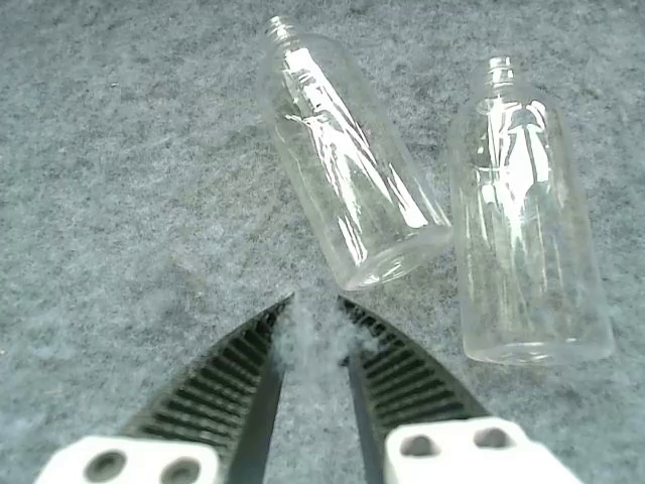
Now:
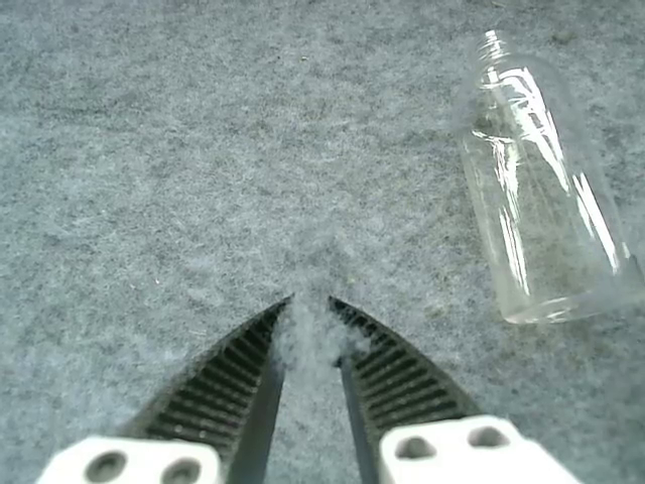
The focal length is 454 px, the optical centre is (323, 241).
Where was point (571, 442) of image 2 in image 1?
hidden
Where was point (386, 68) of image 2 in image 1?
[197, 75]
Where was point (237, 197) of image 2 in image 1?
[70, 242]
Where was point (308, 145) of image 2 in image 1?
[134, 171]
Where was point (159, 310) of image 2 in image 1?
[11, 379]
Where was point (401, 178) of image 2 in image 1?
[232, 180]
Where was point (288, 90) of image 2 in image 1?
[103, 120]
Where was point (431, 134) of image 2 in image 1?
[253, 130]
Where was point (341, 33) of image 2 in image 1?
[146, 52]
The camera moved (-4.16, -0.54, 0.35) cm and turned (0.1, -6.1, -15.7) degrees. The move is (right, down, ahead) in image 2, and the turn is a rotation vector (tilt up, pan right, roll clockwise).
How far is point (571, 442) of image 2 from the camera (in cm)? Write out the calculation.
In image 1: hidden, so can't triangulate
Depth ≈ 14.9 cm
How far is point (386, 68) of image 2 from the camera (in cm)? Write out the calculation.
In image 1: (197, 75)
Lens distortion: small
Without the rotation = (197, 75) rotated by (-0.1, 6.1, 15.7) degrees = (295, 58)
Disparity in x = 295 - 386 = -91 px
Pixels from centre = 295 - 323 = -28 px
Depth = (focal length × move right - pixels from centre × move ahead) / disparity = (454 × (-4.16) - (-28) × 0.35) / (-91) = (-1888.64 - (-9.8)) / (-91) = -1878.84 / (-91) = 20.6 cm
